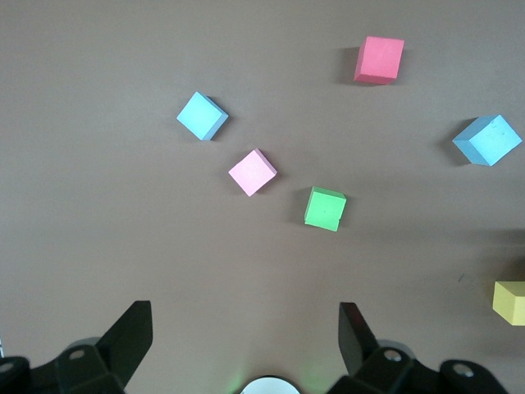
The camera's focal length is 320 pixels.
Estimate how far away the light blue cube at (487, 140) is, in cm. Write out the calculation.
Real span ≈ 7.6 cm
Edge pixels: (472, 123), (502, 157)
Span in the image = √((502 − 472)² + (157 − 123)²) = 45 px
Depth = focal length × real span / span in the image = 320 × 7.6 / 45 = 54.0 cm
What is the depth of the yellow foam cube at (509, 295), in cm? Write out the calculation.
Real span ≈ 7.5 cm
Edge pixels: (509, 281), (509, 322)
Span in the image = 322 − 281 = 41 px
Depth = focal length × real span / span in the image = 320 × 7.5 / 41 = 58.5 cm
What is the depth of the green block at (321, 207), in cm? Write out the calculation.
Real span ≈ 6.1 cm
Edge pixels: (308, 204), (341, 213)
Span in the image = √((341 − 308)² + (213 − 204)²) = 34 px
Depth = focal length × real span / span in the image = 320 × 6.1 / 34 = 57.4 cm
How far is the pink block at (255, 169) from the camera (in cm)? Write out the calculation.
Real span ≈ 6.5 cm
Edge pixels: (239, 184), (266, 160)
Span in the image = √((266 − 239)² + (184 − 160)²) = 36 px
Depth = focal length × real span / span in the image = 320 × 6.5 / 36 = 57.8 cm
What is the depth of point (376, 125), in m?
0.59
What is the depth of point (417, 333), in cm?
66.4
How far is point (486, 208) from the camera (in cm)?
60.4
